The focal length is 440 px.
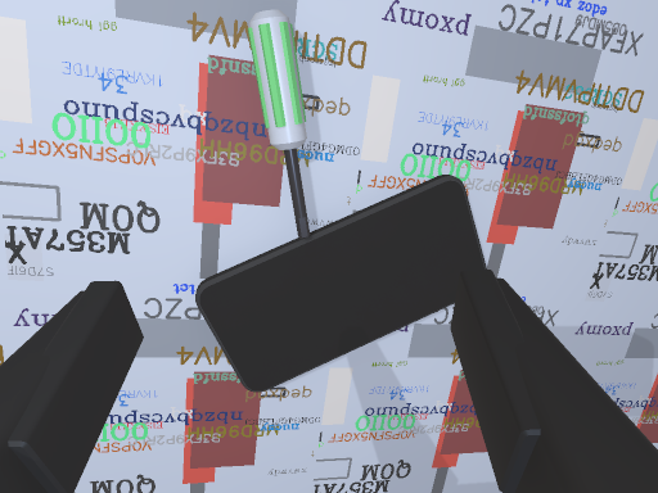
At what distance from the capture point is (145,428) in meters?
0.234

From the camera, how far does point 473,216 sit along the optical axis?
0.235m

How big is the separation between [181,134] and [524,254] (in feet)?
0.629

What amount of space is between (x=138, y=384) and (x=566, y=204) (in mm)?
248

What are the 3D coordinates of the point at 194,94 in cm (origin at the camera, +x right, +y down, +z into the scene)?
(-5.8, -6.5, 18.9)

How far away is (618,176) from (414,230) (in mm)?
125

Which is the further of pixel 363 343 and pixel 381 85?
pixel 363 343

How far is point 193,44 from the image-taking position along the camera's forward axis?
0.183m

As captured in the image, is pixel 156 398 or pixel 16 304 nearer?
pixel 16 304

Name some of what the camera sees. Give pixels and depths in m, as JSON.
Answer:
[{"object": "screwdriver", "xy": [282, 98], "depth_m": 0.181}, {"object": "phone", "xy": [342, 284], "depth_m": 0.223}]

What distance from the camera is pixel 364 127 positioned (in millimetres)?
209

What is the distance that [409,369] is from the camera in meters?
0.258

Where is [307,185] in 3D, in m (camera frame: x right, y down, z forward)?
(-0.010, -0.029, 0.212)

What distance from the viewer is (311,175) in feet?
0.691

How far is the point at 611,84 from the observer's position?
8.96 inches

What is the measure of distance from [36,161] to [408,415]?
0.235m

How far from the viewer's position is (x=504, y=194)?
23.5cm

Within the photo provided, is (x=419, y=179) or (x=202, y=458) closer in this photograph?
(x=419, y=179)
